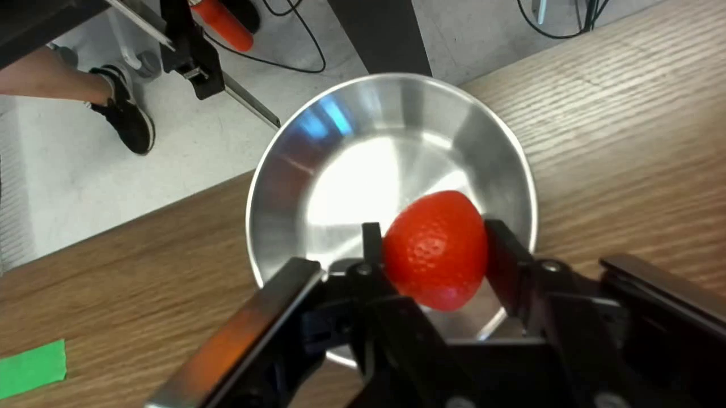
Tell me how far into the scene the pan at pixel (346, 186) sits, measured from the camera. 23.3 cm
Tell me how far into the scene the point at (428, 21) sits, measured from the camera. 102.5 cm
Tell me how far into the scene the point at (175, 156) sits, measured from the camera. 114.7 cm
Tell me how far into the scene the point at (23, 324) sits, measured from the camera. 27.6 cm
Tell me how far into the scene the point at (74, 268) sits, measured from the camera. 27.2 cm
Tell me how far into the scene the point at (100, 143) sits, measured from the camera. 123.6 cm
